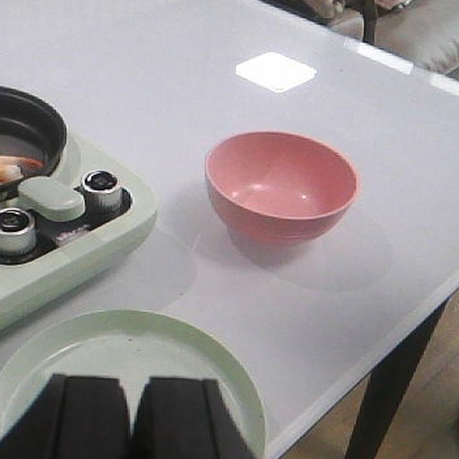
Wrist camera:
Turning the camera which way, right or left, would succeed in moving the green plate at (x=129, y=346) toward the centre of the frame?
left
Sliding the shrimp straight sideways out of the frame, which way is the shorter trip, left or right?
left
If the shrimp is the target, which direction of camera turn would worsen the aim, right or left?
right
